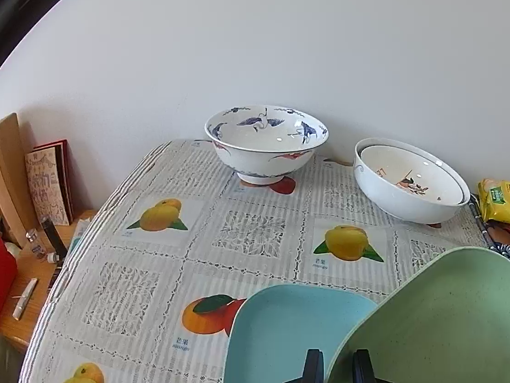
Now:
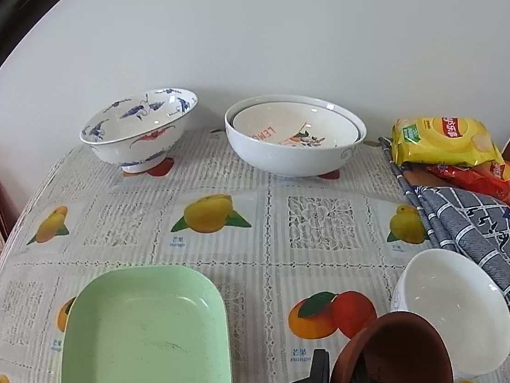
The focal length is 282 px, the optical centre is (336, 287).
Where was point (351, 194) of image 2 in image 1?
[454, 244]
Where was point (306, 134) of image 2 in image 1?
[411, 180]
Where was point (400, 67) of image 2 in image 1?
[491, 131]
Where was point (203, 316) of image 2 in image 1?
hidden
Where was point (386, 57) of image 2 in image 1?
[481, 121]
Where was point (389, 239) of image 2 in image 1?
hidden
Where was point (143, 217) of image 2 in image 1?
[279, 232]
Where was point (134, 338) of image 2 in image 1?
[295, 349]
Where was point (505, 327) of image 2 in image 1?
out of view
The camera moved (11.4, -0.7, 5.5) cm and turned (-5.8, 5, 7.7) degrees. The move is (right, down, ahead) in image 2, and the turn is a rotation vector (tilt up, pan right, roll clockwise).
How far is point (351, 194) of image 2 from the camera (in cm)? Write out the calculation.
Same point in image 1: (454, 244)
Lens distortion: too large to triangulate
Depth by eye ~ 35.5 cm
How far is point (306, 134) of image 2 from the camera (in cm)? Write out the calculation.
Same point in image 1: (411, 180)
Lens distortion: too large to triangulate
Depth by eye ~ 40.5 cm
